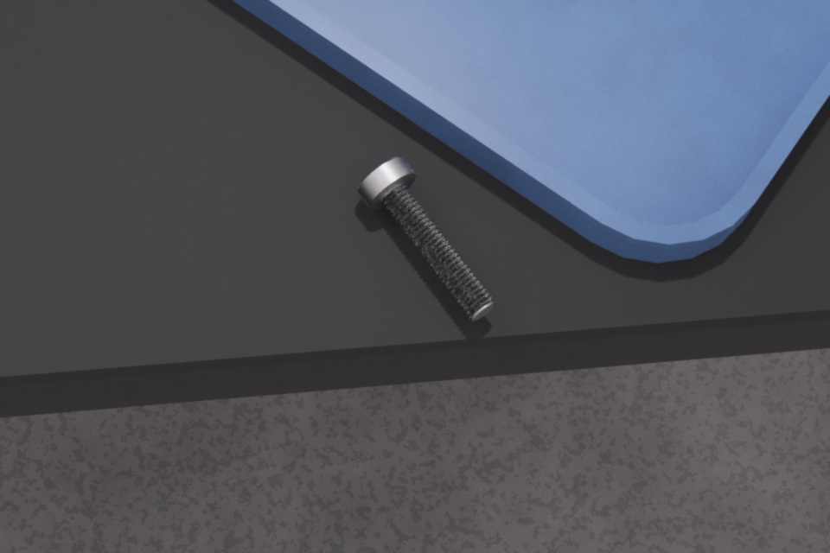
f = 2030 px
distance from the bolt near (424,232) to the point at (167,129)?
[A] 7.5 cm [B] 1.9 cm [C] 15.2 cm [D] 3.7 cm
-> A
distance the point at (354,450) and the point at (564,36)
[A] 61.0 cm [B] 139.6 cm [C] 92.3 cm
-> A
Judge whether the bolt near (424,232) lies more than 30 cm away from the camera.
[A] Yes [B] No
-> A
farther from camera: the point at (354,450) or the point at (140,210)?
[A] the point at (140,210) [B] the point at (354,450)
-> B
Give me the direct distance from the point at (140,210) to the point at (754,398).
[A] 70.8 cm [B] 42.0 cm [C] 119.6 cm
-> A
